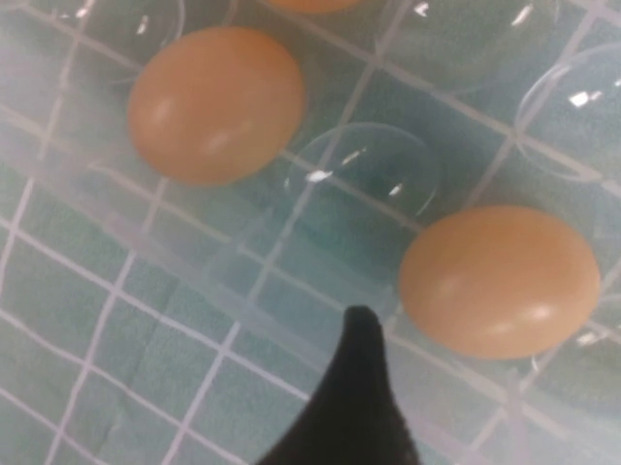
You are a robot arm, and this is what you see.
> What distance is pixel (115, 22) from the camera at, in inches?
Pixel (115, 22) sits about 7.9 in away.
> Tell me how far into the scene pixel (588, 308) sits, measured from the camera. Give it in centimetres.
15.3 cm.
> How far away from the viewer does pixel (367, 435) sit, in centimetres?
Estimated at 6.9 cm.
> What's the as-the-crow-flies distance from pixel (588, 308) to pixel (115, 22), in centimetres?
About 17.1 cm apart.
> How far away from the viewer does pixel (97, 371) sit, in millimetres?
Depth: 246 mm.
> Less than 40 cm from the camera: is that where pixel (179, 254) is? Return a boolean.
true
